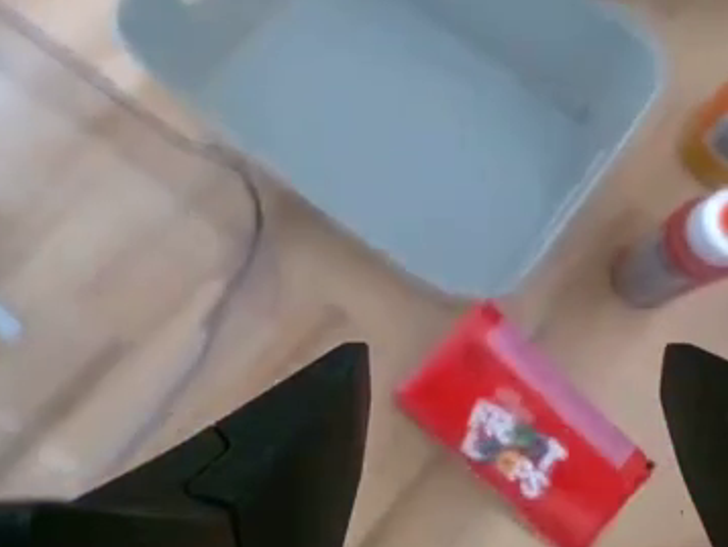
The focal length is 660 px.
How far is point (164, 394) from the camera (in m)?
0.30
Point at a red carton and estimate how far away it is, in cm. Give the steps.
Location: (521, 431)
Edge pixels: (439, 350), (617, 515)
Apparent span = √((617 − 439)² + (515 − 350)²) = 243 px
True span ≈ 7.1 cm
Distance = focal length × true span / apparent span = 660 × 7.1 / 243 = 19.3 cm
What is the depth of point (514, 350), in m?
0.20
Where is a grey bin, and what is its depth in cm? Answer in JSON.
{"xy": [394, 84], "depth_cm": 34.4}
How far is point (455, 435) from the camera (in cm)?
19.4
